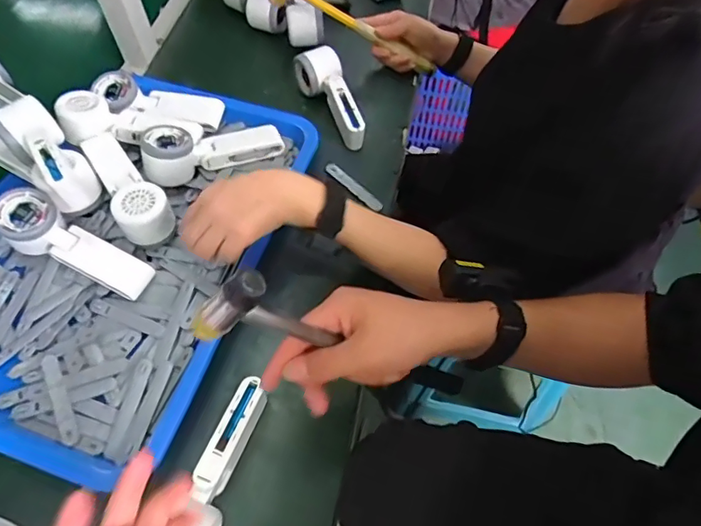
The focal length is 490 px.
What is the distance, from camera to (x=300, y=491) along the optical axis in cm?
45.9

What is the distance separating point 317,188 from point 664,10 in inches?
12.75

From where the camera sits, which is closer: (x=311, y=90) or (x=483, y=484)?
(x=483, y=484)

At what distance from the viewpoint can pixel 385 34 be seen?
28.12 inches

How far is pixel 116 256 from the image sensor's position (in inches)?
20.60

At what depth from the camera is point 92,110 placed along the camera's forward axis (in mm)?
598

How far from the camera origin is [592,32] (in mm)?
470

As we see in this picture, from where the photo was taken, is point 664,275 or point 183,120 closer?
point 183,120

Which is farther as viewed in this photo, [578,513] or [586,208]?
[586,208]

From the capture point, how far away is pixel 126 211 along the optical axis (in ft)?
1.717

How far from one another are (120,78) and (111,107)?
4.2cm

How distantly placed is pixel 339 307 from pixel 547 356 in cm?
19.5

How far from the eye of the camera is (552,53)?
53.0 centimetres

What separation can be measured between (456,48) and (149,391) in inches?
25.25

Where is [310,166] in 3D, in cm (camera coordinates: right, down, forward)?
(-5.4, -12.9, 64.6)

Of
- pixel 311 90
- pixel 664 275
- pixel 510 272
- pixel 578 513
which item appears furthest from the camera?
pixel 664 275

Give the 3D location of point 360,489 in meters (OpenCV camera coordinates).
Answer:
(0.008, 0.186, 0.399)

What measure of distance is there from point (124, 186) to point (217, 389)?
25.3cm

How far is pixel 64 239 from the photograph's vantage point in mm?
523

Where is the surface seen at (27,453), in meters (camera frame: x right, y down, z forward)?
(-0.280, 0.165, 0.422)

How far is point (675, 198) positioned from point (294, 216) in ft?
1.211

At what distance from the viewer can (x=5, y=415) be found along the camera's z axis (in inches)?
18.46

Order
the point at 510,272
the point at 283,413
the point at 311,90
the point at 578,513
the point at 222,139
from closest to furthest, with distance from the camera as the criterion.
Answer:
the point at 578,513 < the point at 510,272 < the point at 283,413 < the point at 222,139 < the point at 311,90
